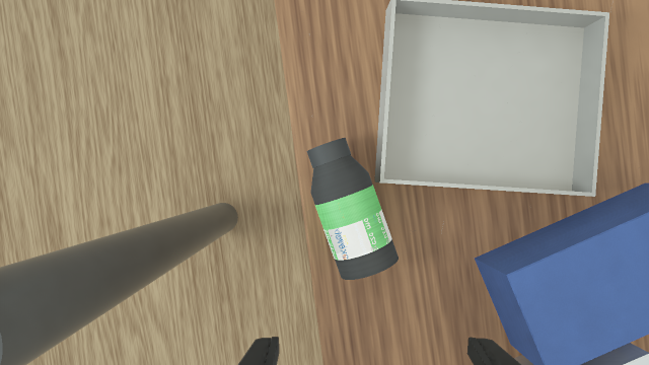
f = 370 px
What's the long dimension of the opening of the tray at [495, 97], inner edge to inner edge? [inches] 6.1
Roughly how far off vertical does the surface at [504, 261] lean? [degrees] 0
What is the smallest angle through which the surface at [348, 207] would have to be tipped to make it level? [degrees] 3
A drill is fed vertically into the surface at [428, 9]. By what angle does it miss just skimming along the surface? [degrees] 0
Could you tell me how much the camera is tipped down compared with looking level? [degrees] 88
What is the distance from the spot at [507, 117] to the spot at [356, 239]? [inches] 6.3
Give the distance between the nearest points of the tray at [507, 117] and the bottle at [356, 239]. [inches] 0.2
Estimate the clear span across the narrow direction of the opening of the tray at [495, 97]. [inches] 5.1
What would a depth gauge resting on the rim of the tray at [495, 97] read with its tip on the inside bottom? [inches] 0.9
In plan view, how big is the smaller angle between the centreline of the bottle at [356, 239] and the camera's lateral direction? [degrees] 70
